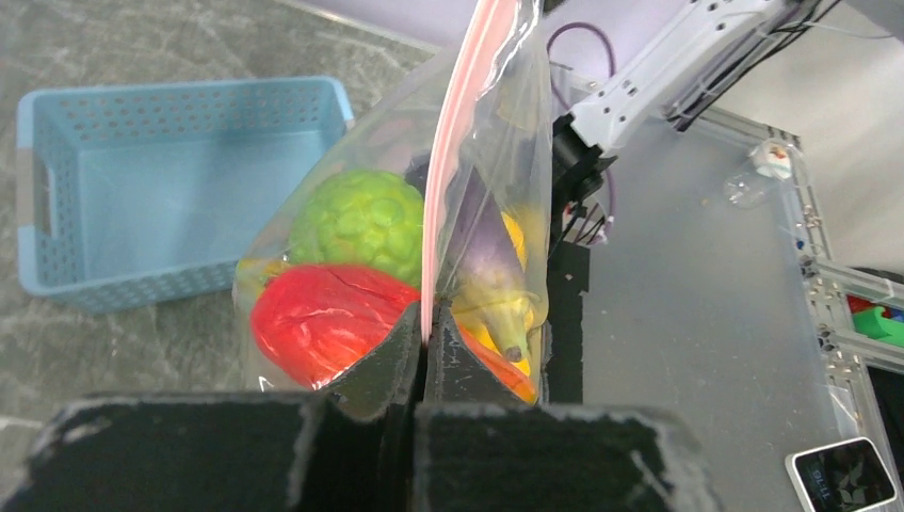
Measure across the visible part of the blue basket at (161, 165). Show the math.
True size ≈ 21.7 cm
Edges: (179, 84), (191, 294)
Apparent size = √((191 − 179)² + (294 − 84)²) = 210 px
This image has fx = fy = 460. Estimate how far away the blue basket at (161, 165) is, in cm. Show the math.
Depth = focal length × true size / apparent size = 460 × 21.7 / 210 = 47.5 cm
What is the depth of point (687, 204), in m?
0.723
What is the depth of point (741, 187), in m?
0.772
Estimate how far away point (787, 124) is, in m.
0.967
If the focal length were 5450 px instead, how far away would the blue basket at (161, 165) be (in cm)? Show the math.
Depth = focal length × true size / apparent size = 5450 × 21.7 / 210 = 563.2 cm
